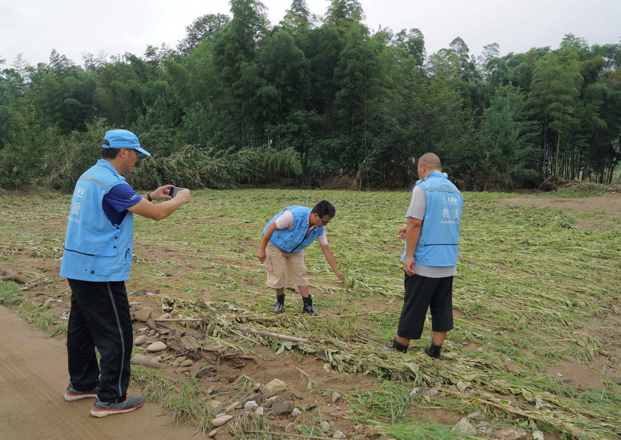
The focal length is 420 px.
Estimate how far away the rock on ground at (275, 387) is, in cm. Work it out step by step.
Edge pixels: (261, 391), (285, 383)
True size ≈ 16.9 cm
Size in the image = √((285 - 261)² + (391 - 383)²) = 25 px
Depth = focal length · true size / size in the image = 420 · 16.9 / 25 = 283.9 cm
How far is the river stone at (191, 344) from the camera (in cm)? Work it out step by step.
Edge pixels: (181, 344), (199, 344)
True size ≈ 14.2 cm
Size in the image = 199 - 181 = 18 px
Depth = focal length · true size / size in the image = 420 · 14.2 / 18 = 331.3 cm
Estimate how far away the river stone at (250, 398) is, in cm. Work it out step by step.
Edge pixels: (243, 399), (261, 399)
True size ≈ 11.2 cm
Size in the image = 261 - 243 = 18 px
Depth = focal length · true size / size in the image = 420 · 11.2 / 18 = 261.3 cm
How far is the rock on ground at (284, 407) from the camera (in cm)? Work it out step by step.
Edge pixels: (271, 408), (294, 406)
True size ≈ 14.0 cm
Size in the image = √((294 - 271)² + (408 - 406)²) = 23 px
Depth = focal length · true size / size in the image = 420 · 14.0 / 23 = 255.7 cm
